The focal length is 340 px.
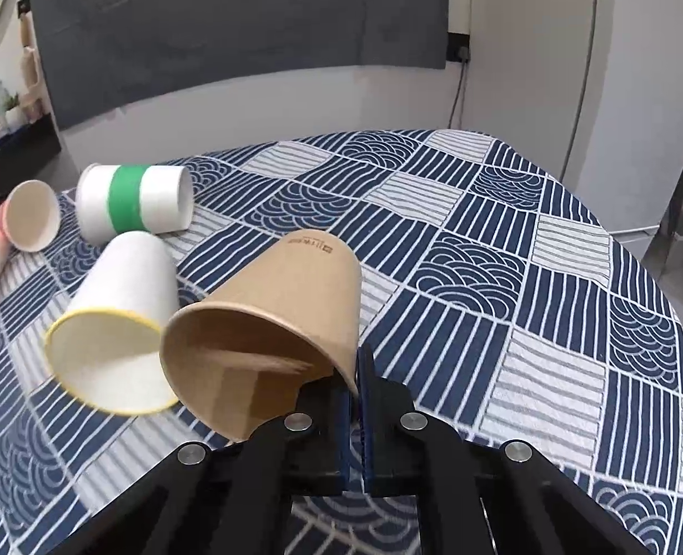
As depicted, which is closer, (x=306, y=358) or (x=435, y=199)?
(x=306, y=358)

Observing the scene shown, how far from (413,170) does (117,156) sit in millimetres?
909

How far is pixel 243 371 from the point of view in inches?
5.61

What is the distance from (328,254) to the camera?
14.3 cm

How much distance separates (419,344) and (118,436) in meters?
0.18

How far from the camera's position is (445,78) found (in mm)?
821

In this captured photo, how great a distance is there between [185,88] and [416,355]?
886mm

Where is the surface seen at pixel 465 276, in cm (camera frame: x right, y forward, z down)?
(8.5, 22.4, 0.0)

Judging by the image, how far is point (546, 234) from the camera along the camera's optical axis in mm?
258

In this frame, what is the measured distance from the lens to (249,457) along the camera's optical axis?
0.07 m

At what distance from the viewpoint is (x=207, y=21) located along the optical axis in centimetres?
61.7

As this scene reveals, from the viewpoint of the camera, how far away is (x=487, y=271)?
0.23 metres

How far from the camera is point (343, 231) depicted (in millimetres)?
262

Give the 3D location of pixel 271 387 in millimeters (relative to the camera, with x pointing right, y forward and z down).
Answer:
(-30, 142, 48)

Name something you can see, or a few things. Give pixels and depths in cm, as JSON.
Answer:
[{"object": "brown paper cup", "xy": [280, 321], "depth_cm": 9.2}, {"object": "patterned tablecloth", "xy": [513, 289], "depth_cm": 21.4}, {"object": "fridge", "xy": [585, 66], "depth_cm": 40.1}]

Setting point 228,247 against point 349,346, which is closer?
point 349,346

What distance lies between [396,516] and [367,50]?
36.72 inches

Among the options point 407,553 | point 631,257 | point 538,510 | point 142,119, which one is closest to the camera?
point 538,510
